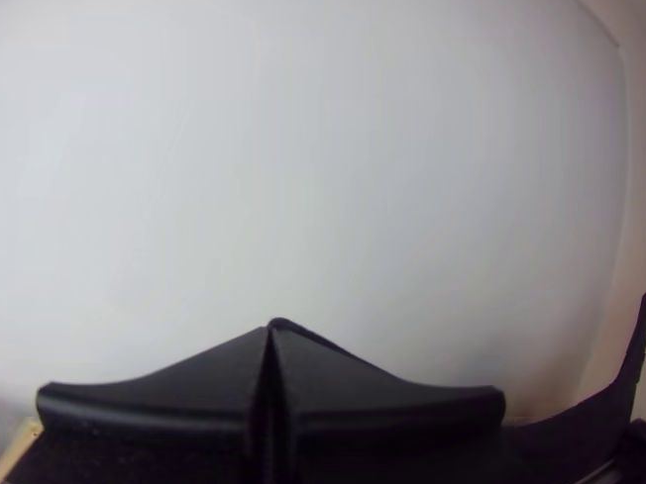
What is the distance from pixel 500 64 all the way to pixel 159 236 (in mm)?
714

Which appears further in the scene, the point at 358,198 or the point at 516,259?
the point at 516,259

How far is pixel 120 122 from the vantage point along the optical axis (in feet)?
1.354

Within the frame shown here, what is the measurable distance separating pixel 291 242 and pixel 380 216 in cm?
15.0

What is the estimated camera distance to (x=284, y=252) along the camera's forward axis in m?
0.512

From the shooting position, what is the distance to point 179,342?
487 millimetres

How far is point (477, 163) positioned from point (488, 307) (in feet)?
0.953

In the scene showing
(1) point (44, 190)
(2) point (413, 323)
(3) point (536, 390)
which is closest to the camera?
(1) point (44, 190)

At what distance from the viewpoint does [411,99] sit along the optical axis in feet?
1.718

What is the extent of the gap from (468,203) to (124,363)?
0.658m

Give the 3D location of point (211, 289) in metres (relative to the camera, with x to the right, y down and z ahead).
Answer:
(-0.166, 0.072, 0.489)

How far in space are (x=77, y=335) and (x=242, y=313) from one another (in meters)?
0.282

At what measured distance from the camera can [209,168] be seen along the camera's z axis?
46.2cm

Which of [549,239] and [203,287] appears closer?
[203,287]

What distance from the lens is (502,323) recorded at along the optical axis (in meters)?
0.672

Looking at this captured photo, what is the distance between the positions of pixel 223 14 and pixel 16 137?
0.388m

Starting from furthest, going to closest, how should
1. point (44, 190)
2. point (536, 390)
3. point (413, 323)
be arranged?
point (536, 390), point (413, 323), point (44, 190)

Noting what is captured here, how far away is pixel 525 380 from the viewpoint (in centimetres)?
74.8

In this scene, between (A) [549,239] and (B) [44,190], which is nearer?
(B) [44,190]

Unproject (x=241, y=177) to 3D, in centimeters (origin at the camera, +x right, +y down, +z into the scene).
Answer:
(-11.6, -9.3, 47.7)

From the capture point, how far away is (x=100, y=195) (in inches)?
16.58

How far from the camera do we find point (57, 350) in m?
0.427

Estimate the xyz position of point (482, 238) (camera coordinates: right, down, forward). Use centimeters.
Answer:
(30.8, -0.8, 61.0)
